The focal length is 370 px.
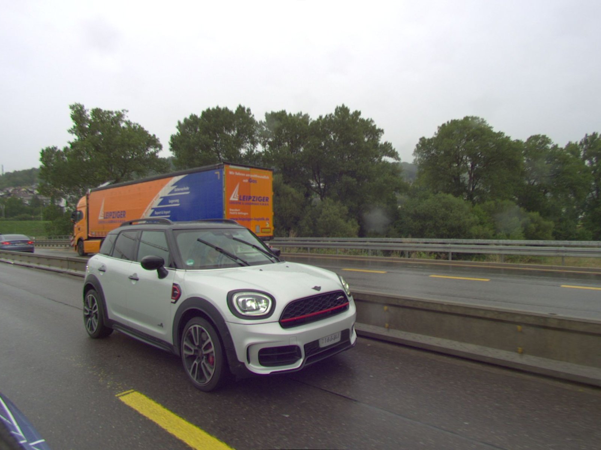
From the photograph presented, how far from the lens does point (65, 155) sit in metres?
70.3

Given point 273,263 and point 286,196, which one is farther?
point 286,196

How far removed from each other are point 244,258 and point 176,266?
3.47 ft

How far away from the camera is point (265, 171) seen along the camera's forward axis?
47.4 ft

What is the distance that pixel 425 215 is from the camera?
71630 mm

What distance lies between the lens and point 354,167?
2763 inches

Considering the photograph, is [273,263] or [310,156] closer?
[273,263]

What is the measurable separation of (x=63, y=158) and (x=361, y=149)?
56050 millimetres

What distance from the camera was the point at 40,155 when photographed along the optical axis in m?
64.1

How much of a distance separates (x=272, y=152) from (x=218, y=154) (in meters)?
10.9

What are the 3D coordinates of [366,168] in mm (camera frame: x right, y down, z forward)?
(12400, -10384, 70617)

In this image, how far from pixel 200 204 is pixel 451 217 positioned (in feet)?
205

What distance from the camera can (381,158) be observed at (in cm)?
7739

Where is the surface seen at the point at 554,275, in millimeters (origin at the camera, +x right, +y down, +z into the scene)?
(8966, 1726, 13148)

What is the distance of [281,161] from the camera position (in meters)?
70.2

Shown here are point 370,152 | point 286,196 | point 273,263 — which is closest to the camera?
point 273,263

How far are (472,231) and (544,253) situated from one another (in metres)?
58.1

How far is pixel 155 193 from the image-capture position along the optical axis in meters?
17.5

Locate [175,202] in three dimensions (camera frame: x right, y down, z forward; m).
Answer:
(-5.43, -0.95, 16.27)

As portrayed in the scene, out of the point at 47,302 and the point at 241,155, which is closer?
the point at 47,302

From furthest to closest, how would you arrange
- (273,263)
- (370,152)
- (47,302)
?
(370,152)
(47,302)
(273,263)

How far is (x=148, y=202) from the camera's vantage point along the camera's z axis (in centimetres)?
1786

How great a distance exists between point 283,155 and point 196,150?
15746 mm
